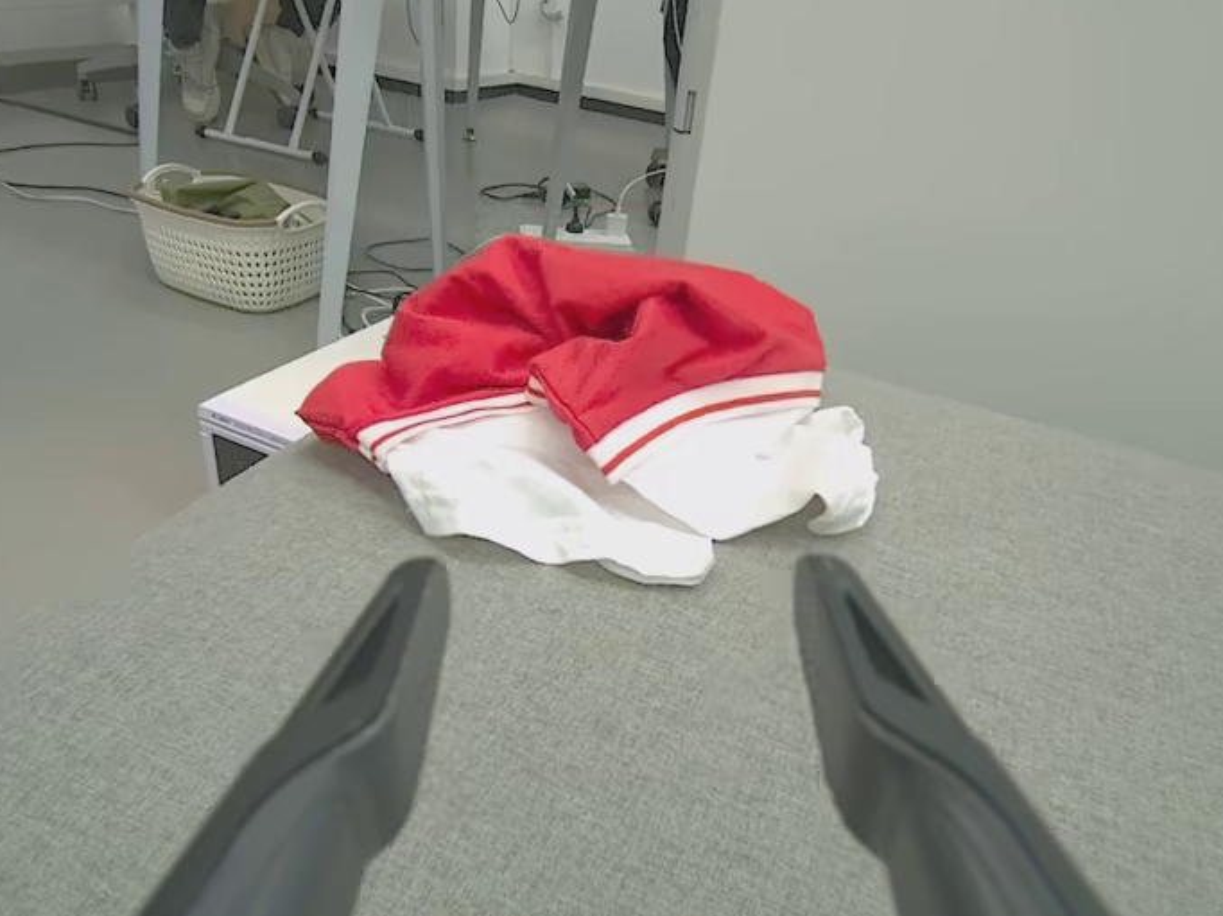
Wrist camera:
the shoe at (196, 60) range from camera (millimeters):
2272
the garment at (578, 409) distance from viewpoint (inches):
13.0
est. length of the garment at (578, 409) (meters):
0.235
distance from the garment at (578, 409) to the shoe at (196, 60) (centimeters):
249.3
